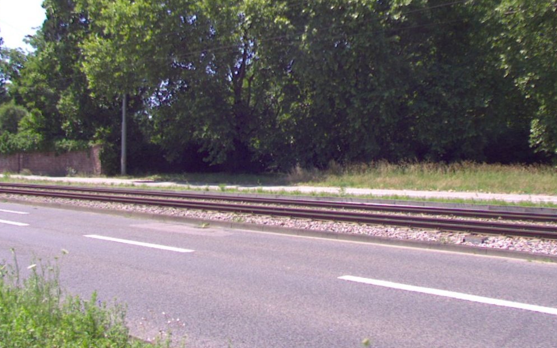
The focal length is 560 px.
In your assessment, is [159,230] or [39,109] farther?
[39,109]

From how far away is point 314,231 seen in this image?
11.9m

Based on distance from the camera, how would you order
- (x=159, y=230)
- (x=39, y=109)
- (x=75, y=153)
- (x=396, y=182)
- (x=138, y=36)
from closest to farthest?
(x=159, y=230) → (x=396, y=182) → (x=138, y=36) → (x=75, y=153) → (x=39, y=109)

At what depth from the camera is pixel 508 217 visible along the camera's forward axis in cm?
1396

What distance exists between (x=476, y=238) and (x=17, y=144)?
45823mm

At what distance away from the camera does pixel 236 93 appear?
38775mm

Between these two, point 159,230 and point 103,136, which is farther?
point 103,136

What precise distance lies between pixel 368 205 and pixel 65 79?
112 feet

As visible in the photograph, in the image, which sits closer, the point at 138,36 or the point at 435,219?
the point at 435,219

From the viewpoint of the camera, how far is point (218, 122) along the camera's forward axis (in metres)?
32.6

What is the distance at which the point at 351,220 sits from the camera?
13.3m

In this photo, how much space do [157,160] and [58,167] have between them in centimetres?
852

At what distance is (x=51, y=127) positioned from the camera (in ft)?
144

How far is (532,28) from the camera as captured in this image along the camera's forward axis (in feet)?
92.3

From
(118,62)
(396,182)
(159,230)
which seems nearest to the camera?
(159,230)

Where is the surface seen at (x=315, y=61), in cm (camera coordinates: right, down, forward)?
(194, -577, 2919)

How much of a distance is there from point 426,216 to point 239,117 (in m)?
24.8

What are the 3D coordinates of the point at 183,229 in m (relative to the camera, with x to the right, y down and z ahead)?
(-2.22, 1.24, 13.00)

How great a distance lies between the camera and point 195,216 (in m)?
15.2

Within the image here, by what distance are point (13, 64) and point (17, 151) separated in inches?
907

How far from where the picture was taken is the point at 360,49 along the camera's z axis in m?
29.0

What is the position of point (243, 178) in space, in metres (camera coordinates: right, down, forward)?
(-2.18, 0.24, 34.31)

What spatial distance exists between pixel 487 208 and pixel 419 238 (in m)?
6.30
